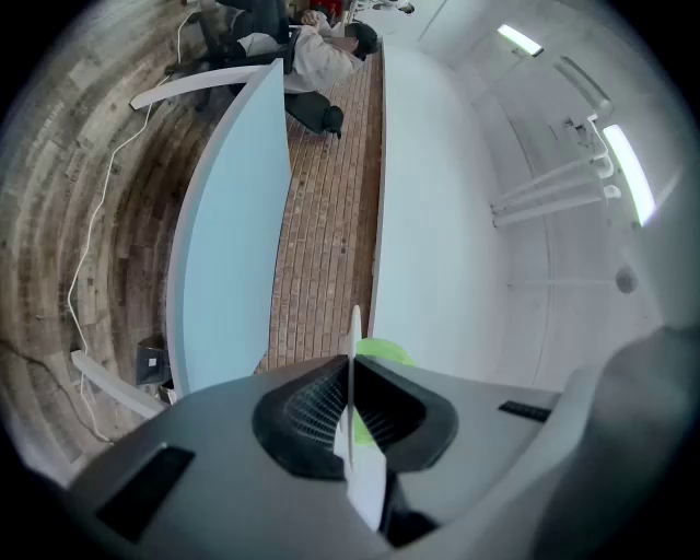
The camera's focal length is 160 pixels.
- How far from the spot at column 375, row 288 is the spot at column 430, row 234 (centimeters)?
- ~58.6 centimeters
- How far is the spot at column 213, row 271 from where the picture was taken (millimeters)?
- The spot at column 213, row 271 sits about 319 millimeters away.
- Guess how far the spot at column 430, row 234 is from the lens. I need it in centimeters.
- The spot at column 430, row 234 sits about 112.9 centimeters away.
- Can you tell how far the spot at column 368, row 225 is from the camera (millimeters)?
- The depth is 1152 millimeters.
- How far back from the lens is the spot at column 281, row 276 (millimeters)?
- The depth is 993 millimeters.
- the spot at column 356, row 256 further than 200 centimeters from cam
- No.
